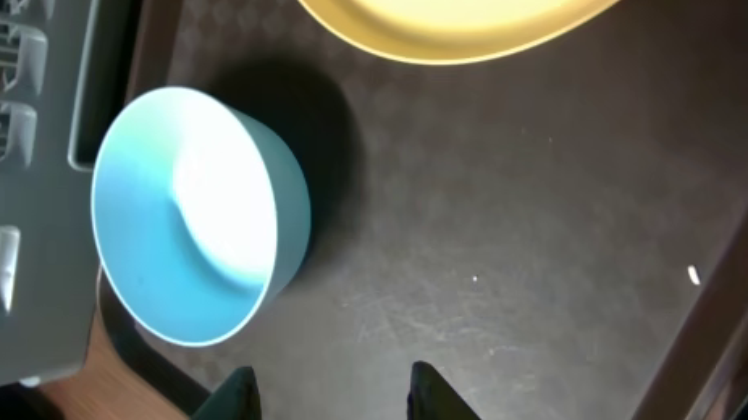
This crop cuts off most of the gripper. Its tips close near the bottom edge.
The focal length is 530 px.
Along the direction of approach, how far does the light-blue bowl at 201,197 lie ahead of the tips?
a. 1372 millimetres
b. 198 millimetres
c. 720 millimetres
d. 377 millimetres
b
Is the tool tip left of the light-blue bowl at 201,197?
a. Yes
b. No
b
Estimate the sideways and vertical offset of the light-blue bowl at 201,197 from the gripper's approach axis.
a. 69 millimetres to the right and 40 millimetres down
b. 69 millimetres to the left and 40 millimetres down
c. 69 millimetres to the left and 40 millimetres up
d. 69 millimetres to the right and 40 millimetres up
b
